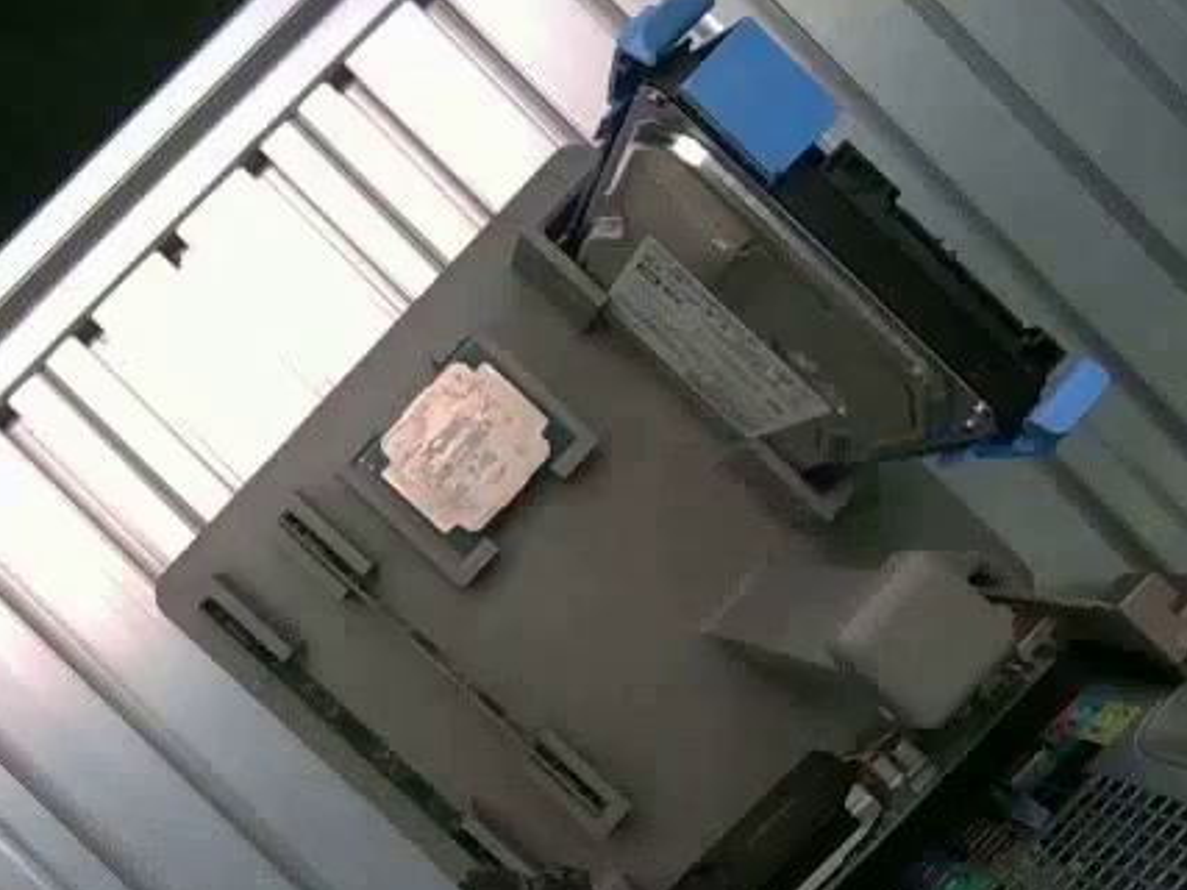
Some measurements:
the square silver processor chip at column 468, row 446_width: 5 cm
